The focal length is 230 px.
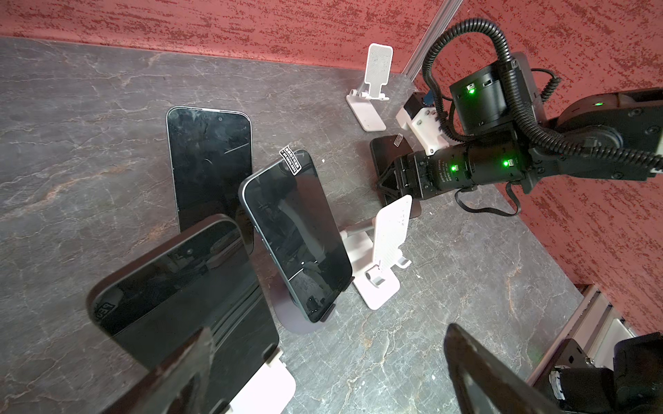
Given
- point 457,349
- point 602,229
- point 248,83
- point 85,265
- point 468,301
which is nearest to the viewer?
point 457,349

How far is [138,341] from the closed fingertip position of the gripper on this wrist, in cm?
9.8

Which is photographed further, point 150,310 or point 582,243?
point 582,243

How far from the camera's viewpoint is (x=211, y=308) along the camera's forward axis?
0.145 meters

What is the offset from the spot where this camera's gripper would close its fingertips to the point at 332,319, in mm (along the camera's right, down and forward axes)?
(5, 85, 202)

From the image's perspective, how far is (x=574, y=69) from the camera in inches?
19.39

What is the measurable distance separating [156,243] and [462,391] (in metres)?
0.313

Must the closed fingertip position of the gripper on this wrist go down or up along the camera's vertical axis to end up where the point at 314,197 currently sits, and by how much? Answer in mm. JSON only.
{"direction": "up", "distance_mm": 58}

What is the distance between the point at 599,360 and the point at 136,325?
2.276 ft

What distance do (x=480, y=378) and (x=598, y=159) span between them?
0.235 m

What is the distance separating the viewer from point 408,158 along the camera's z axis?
33.6 cm

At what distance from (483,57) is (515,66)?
523 millimetres

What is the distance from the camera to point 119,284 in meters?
0.102

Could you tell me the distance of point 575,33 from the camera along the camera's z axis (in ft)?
1.578

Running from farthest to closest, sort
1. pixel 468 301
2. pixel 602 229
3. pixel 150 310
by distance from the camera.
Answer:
1. pixel 602 229
2. pixel 468 301
3. pixel 150 310

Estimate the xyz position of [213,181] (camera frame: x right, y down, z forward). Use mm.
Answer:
(-114, -22, 230)

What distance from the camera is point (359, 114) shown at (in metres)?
0.539

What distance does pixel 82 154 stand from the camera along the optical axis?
29.3 centimetres

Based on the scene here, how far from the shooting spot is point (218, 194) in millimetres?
235

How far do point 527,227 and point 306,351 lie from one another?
0.585 meters

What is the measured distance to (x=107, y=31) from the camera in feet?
1.328

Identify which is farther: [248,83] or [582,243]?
[582,243]

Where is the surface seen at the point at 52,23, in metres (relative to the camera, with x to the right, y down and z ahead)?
(-0.441, -0.271, 0.371)

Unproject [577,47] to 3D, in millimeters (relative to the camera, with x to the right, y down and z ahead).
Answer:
(516, -307, 483)

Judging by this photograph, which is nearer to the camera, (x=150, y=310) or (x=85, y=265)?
(x=150, y=310)

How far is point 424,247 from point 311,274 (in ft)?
0.886

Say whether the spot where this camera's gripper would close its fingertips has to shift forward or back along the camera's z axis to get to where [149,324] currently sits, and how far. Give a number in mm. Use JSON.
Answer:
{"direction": "forward", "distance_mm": 24}
